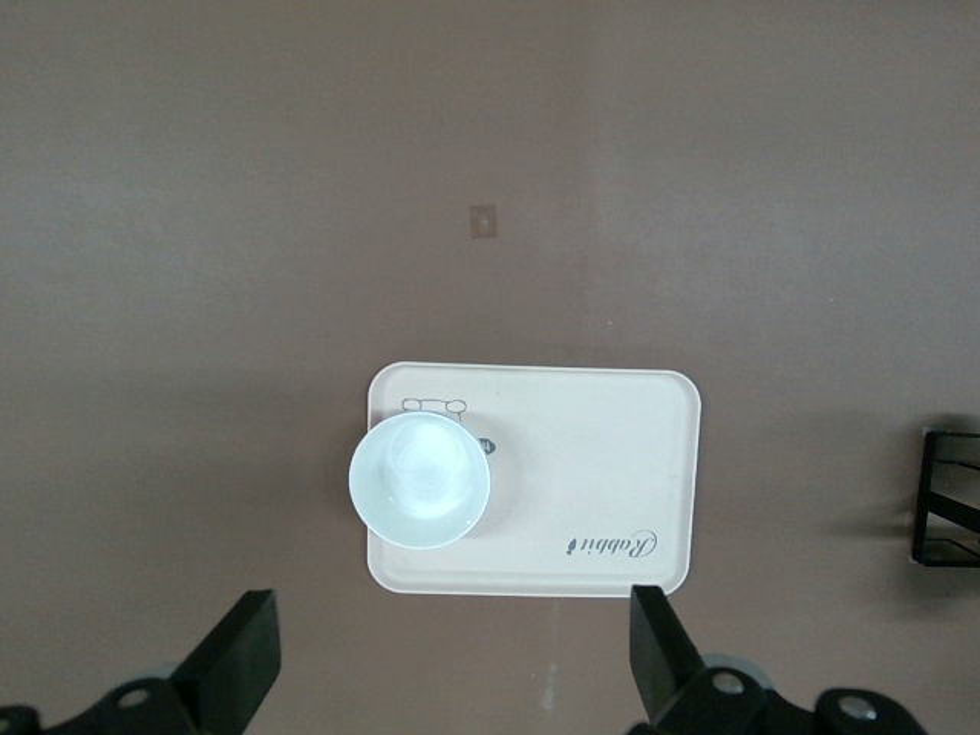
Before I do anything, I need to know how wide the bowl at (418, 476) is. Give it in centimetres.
About 12.0 centimetres
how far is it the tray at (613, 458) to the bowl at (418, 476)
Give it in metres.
About 0.182 metres
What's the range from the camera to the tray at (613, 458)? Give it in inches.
About 22.0 inches
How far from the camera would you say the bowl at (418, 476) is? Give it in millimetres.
About 543 millimetres
